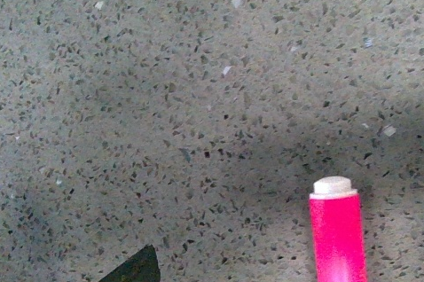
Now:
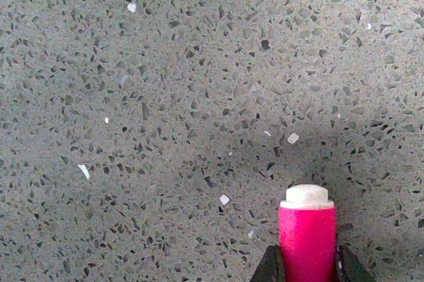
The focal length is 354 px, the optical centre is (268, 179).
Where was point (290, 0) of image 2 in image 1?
[393, 0]
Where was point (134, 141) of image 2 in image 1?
[235, 128]
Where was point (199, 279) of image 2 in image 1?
[293, 258]
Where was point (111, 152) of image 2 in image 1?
[212, 138]
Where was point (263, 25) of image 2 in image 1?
[366, 23]
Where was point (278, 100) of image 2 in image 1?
[377, 95]
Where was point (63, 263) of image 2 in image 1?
[163, 239]
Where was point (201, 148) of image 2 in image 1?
[301, 137]
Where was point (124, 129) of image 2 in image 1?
[226, 116]
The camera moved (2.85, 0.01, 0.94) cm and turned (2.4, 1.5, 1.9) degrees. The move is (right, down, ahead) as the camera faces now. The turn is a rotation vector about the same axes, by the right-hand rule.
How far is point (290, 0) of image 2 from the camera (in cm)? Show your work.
In image 1: (393, 0)
Lens distortion: small
Without the rotation = (393, 0) rotated by (-2.4, -1.5, -1.9) degrees = (375, 16)
Shift in x = 375 - 290 = 85 px
Pixels from centre = 375 - 268 = 107 px
Depth = (focal length × move right - pixels from centre × move ahead) / shift = (354 × 2.85 - 107 × 0.94) / 85 = (1008.9 - 100.58) / 85 = 908.32 / 85 = 10.7 cm
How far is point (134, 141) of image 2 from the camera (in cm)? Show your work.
In image 1: (235, 128)
Lens distortion: small
Without the rotation = (235, 128) rotated by (-2.4, -1.5, -1.9) degrees = (224, 144)
Shift in x = 224 - 134 = 90 px
Pixels from centre = 224 - 268 = -44 px
Depth = (focal length × move right - pixels from centre × move ahead) / shift = (354 × 2.85 - (-44) × 0.94) / 90 = (1008.9 - (-41.36)) / 90 = 1050.26 / 90 = 11.7 cm
